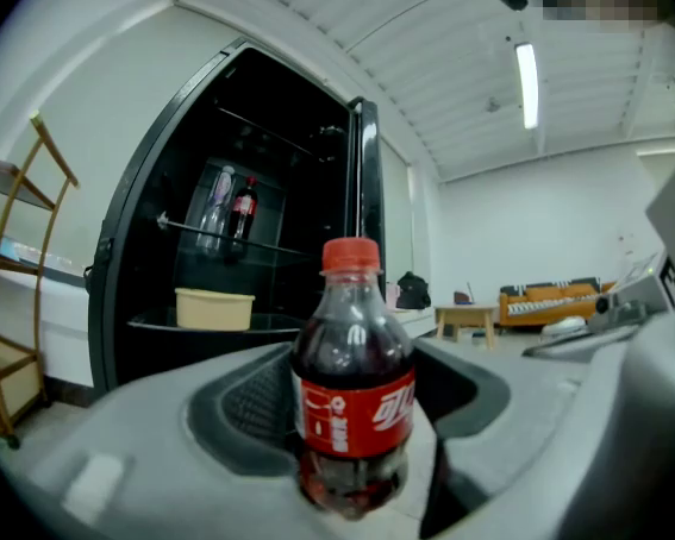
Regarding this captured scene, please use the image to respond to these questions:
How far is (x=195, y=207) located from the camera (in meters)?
0.406

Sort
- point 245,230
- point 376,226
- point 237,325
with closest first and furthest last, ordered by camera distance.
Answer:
point 237,325, point 376,226, point 245,230

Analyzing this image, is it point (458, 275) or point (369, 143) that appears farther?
point (458, 275)

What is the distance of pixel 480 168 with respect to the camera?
8.787ft

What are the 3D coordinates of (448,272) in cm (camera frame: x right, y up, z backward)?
(206.2, -8.4, -302.7)

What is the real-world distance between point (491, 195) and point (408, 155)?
6.116ft

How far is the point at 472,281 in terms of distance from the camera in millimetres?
2763

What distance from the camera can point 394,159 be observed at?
2.374 metres

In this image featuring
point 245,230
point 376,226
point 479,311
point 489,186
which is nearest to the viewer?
point 376,226

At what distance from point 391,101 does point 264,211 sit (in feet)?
8.750

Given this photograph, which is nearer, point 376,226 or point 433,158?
point 376,226

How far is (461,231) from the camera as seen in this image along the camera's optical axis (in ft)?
9.729

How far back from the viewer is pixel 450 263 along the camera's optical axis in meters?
3.031

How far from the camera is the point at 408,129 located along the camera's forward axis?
2.234 m

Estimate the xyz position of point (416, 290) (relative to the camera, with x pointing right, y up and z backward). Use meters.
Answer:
(0.869, -0.241, -1.893)

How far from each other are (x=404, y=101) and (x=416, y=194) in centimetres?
143.6

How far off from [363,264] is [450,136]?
145.12 inches

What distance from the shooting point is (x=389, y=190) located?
2.130 metres

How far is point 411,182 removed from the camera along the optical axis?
266.9cm

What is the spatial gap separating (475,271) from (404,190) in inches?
77.03

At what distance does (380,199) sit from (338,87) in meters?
2.221

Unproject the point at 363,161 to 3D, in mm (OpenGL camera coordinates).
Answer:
(57, 240, -350)
